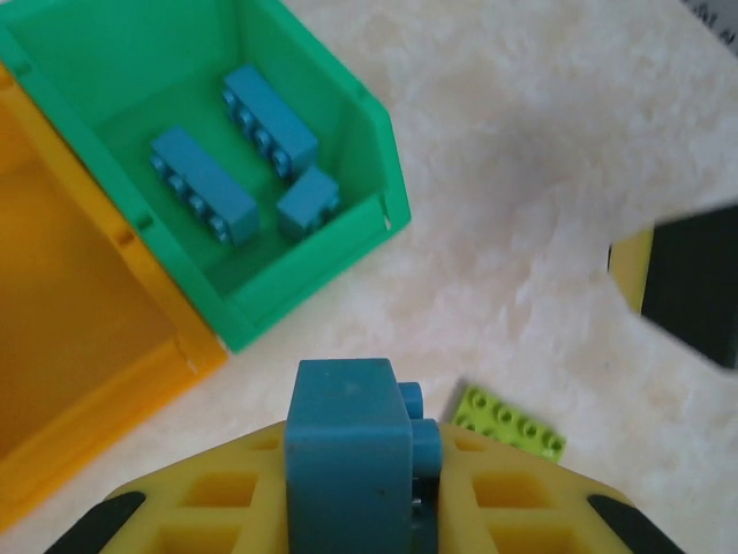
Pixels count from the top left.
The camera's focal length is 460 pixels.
What's the depth of the orange container located at x=69, y=345 in this frame? [m] A rough figure will do. Reply in plain English.
=> Looking through the camera, the orange container located at x=69, y=345 is about 0.23 meters away.
Which of these two is further from the camera: the light green lego located at x=509, y=421, the blue lego located at x=346, y=428? Reply in plain English.
=> Depth comparison of the light green lego located at x=509, y=421 and the blue lego located at x=346, y=428: the farther is the light green lego.
Tell me the distance from the camera to the green container located at x=371, y=151. [m] A rough figure will do. Reply in plain English.
=> The green container located at x=371, y=151 lies at roughly 0.23 meters from the camera.
depth of the spot at x=460, y=177
[m] A rough figure will do. Reply in plain English.
=> From the viewpoint of this photo, the spot at x=460, y=177 is 0.30 meters away.
Estimate the distance between the camera and the spot at x=543, y=62. [m] A rough figure will do. Reply in plain English.
=> The spot at x=543, y=62 appears at a camera distance of 0.34 meters.
What depth does the camera see the spot at x=534, y=52 at? [m] A rough figure will do. Reply in plain English.
=> The photo places the spot at x=534, y=52 at a depth of 0.34 meters.
